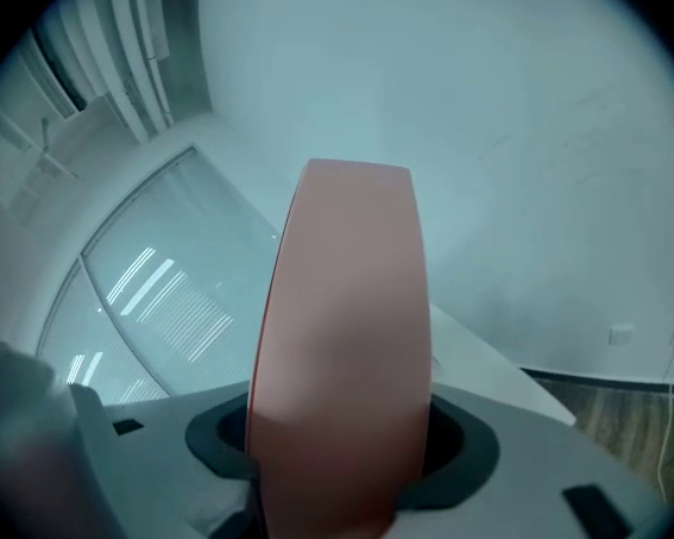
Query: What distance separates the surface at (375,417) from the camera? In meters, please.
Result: 0.056 m
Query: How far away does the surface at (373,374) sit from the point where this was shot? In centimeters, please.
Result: 6.5 cm
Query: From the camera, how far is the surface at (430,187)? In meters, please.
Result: 0.476 m
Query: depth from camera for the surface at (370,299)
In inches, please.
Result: 3.1 in
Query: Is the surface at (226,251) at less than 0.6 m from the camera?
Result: no
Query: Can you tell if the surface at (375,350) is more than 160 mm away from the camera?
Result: no
